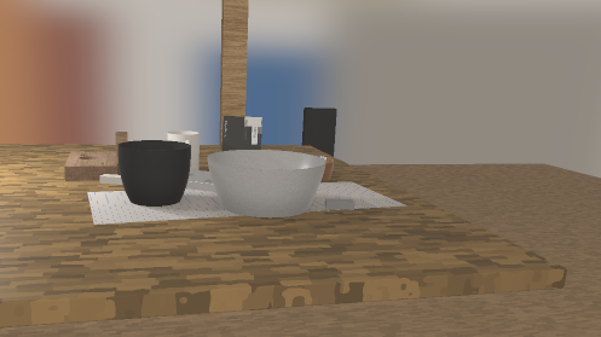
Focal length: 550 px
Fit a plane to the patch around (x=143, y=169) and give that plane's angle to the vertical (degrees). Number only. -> 4
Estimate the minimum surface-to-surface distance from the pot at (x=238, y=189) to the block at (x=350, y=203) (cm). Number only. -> 2.4
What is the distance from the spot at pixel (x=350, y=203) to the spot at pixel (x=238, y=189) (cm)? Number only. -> 21.4
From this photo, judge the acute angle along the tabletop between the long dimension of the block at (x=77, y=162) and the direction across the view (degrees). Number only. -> 71
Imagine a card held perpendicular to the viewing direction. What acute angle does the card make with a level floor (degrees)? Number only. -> 80
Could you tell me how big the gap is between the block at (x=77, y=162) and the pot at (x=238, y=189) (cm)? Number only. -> 25.6
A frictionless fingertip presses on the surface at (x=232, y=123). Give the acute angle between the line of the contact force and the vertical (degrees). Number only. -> 76
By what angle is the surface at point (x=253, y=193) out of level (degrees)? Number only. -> 72
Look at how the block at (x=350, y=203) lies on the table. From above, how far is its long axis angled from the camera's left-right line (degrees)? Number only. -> 2
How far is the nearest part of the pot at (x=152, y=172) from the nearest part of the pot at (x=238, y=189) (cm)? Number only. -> 3.2
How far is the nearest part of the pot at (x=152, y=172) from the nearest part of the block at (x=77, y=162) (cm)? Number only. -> 13.5
